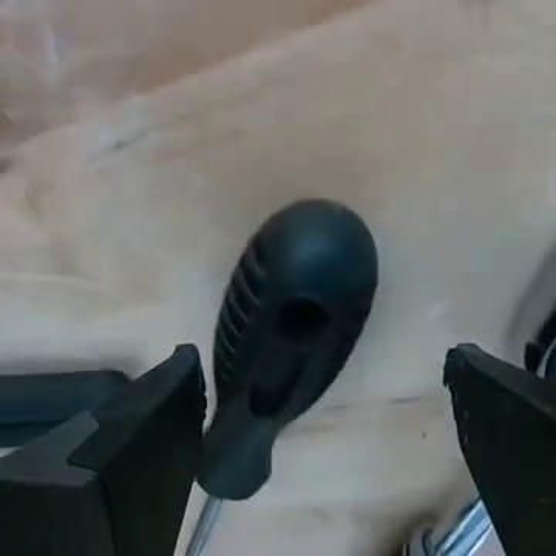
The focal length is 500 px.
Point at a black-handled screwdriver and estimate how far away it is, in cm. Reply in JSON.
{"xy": [305, 278], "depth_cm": 9.6}
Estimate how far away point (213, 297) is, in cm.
11.9
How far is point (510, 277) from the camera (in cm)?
10.6
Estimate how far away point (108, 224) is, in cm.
11.2
